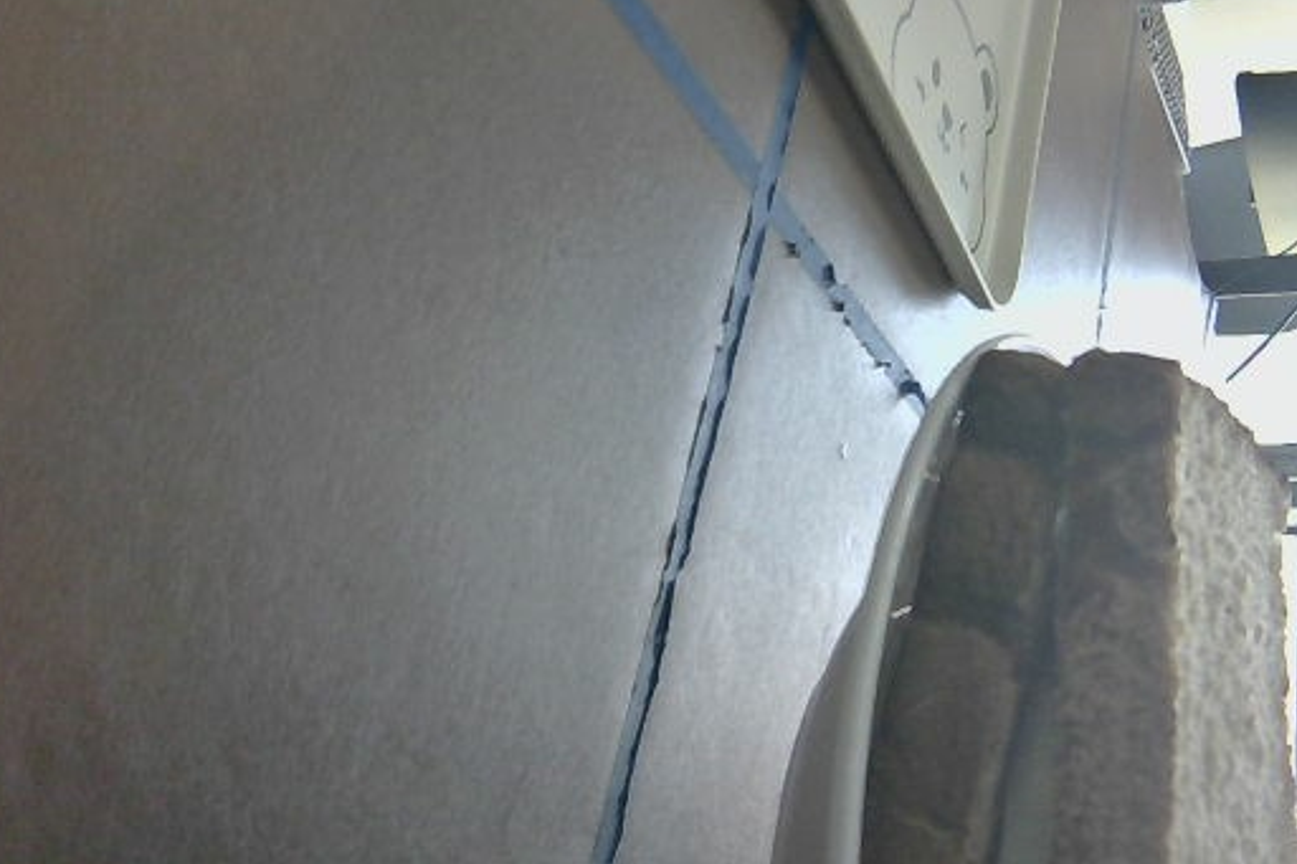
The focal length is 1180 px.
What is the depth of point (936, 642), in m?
0.17
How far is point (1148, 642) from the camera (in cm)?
15.1
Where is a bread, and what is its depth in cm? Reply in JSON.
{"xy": [1153, 779], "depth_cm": 14.0}
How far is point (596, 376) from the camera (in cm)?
24.5
